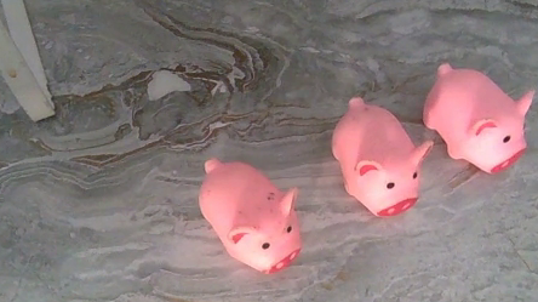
How much jaw opening does the rounded pink plastic pig at 253,218 require?
a. 108 millimetres
b. 28 millimetres
c. 44 millimetres
d. 69 millimetres
Answer: c. 44 millimetres
Looking at this photo, what's the depth of the white shelf leg at 27,95?
a. 216 millimetres
b. 113 millimetres
Answer: a. 216 millimetres
